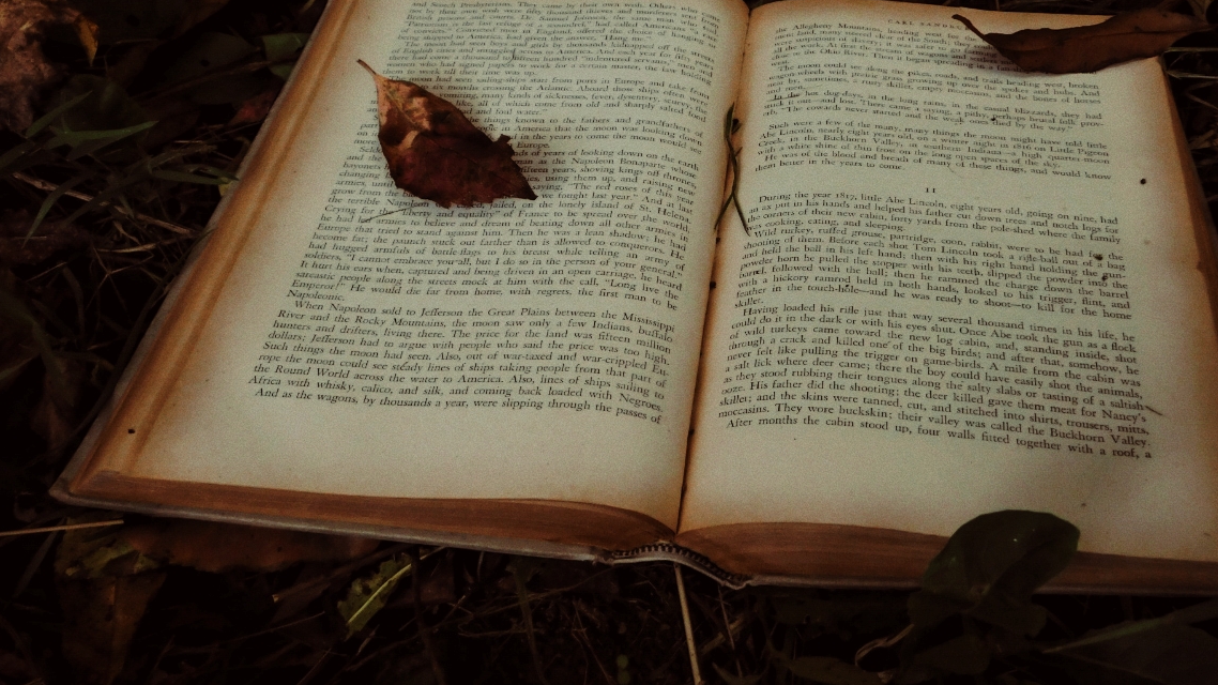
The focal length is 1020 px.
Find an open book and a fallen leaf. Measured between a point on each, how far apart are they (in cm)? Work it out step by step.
Open book: pixel (703, 337), depth ≈ 27.1 cm
Fallen leaf: pixel (1094, 41), depth ≈ 31.5 cm
Offset across the image ≈ 14.7 cm
Depth offset = 31.5 - 27.1 = 4.4 cm
Distance = √(offset across the image² + depth offset²) = √(14.7² + 4.4²) = 15.3 cm
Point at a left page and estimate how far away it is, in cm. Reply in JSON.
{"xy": [458, 292], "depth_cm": 27.2}
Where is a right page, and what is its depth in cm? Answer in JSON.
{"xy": [962, 300], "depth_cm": 26.8}
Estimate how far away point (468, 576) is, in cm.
25.7
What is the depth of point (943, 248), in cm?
27.8
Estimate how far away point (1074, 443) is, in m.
0.25
